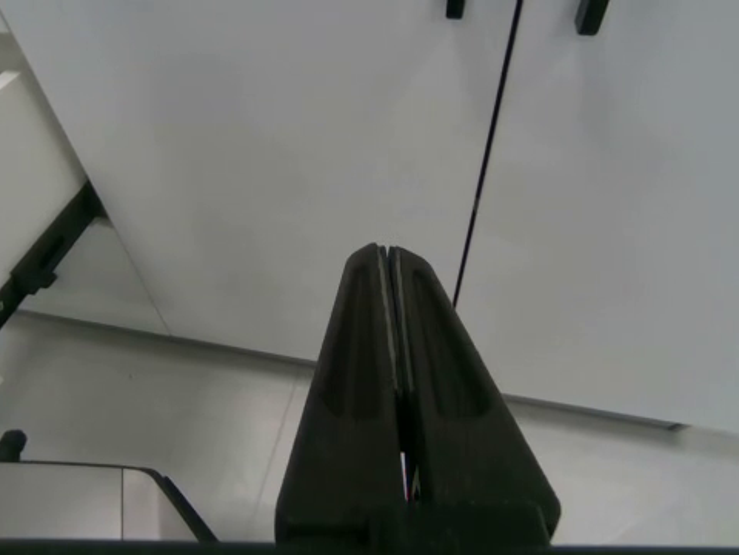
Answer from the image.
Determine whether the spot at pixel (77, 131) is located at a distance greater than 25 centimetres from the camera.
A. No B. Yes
B
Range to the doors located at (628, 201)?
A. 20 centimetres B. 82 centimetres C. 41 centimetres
C
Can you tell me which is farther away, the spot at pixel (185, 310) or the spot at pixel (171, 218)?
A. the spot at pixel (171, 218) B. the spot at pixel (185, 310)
B
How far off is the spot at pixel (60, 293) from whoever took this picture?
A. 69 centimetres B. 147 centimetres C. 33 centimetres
A
